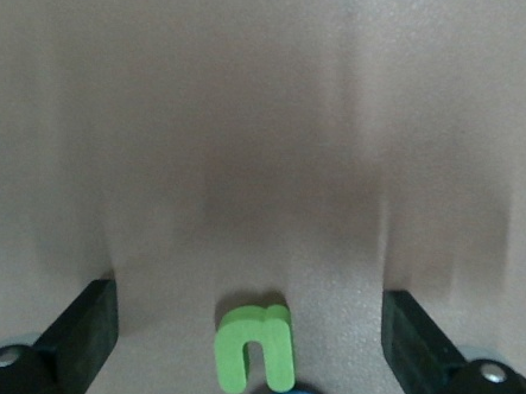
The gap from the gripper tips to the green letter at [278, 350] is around 0.030 m.
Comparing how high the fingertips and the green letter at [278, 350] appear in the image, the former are higher.
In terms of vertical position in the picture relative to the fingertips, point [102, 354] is further down.
